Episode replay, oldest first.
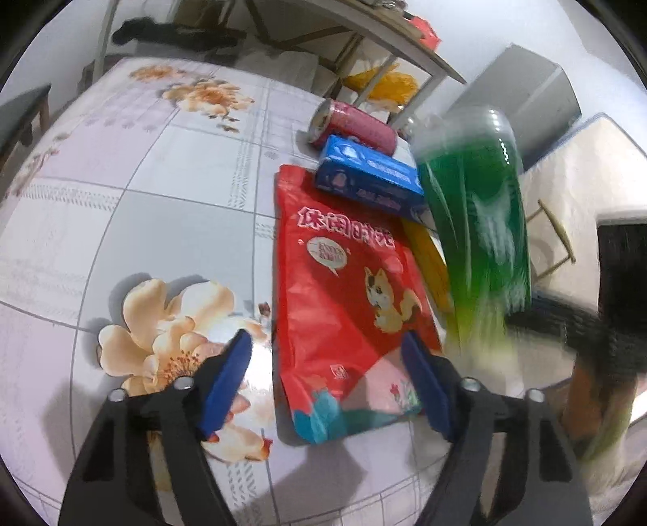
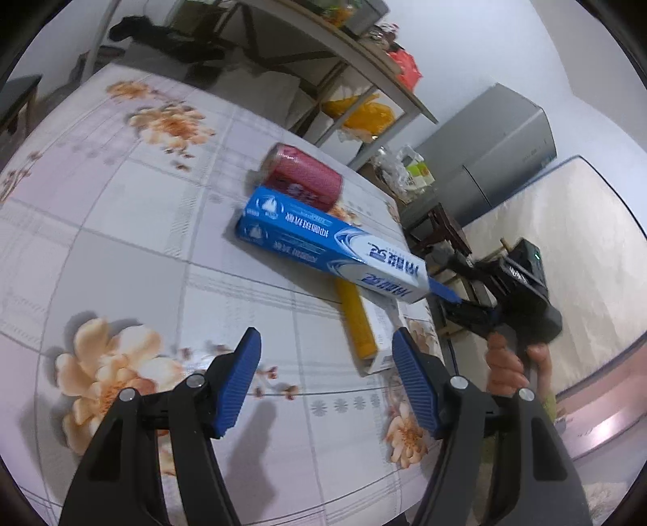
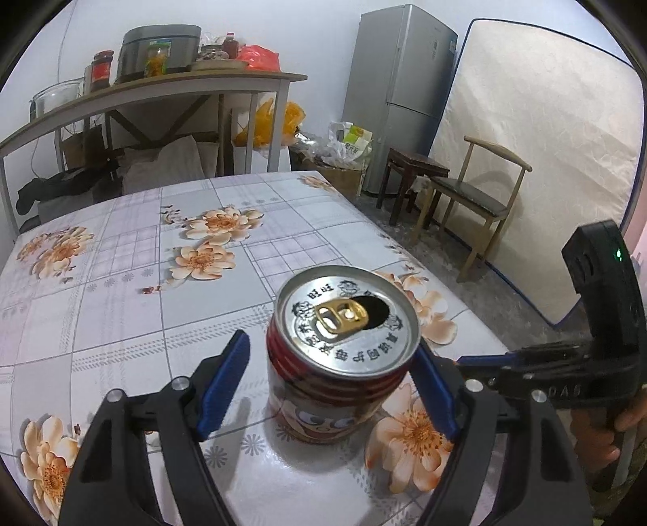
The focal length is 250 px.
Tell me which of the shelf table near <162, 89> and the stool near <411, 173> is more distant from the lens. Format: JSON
{"value": "stool"}
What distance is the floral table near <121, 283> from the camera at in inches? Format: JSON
{"value_in": 7.3}
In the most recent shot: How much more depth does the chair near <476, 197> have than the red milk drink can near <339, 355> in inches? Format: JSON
{"value_in": 35.4}
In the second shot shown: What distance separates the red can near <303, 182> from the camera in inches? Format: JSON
{"value_in": 10.0}
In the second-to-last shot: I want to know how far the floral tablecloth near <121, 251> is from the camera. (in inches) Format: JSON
{"value_in": 5.3}
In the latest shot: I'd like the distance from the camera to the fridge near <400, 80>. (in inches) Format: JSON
{"value_in": 48.2}
